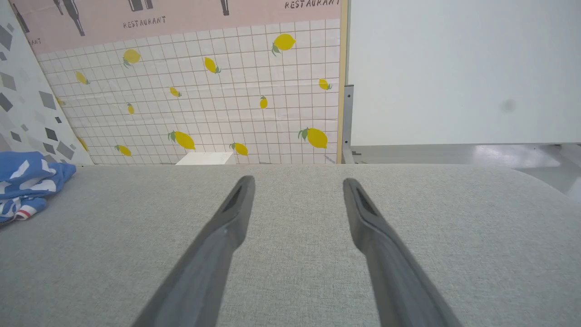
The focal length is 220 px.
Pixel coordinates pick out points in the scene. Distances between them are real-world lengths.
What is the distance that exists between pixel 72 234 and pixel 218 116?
0.687 metres

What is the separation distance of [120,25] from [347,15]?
0.798 m

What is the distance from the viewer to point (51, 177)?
1.238 feet

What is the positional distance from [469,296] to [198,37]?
934 mm

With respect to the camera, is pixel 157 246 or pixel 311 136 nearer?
pixel 157 246

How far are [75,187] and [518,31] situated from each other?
1.425 m

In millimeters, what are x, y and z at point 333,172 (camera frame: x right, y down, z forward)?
(76, 20, 393)

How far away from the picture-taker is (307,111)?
2.814ft

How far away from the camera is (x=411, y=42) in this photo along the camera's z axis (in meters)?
0.856

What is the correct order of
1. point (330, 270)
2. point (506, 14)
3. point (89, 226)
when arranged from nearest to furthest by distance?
point (330, 270)
point (89, 226)
point (506, 14)

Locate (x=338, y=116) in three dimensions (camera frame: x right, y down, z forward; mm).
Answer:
(183, -174, 850)

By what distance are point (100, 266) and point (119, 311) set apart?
0.072 meters

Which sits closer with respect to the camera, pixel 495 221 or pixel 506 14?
pixel 495 221

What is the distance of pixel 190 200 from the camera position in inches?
13.08

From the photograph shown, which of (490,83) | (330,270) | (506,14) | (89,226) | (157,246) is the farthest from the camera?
(490,83)

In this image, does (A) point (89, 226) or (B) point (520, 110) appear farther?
(B) point (520, 110)

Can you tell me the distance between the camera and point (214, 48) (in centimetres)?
78.3

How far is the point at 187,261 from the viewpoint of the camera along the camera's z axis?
0.201 feet

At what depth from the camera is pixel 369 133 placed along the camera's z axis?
3.470 ft

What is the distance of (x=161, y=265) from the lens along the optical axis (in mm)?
234

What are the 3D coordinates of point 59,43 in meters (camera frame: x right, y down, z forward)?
(-0.917, -0.468, 0.827)

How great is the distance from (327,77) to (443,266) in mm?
701

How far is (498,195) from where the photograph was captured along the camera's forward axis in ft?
1.024
